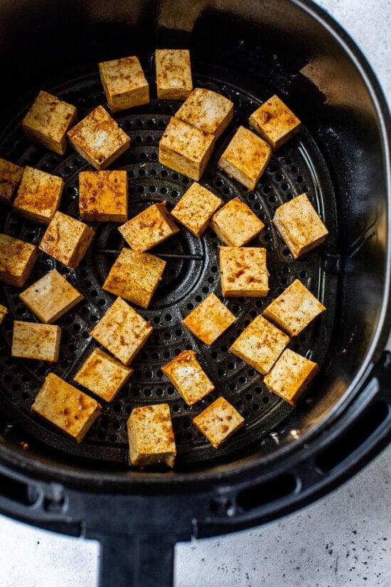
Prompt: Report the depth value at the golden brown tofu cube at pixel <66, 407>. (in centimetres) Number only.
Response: 41.4

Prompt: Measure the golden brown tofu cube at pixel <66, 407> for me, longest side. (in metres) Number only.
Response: 0.030

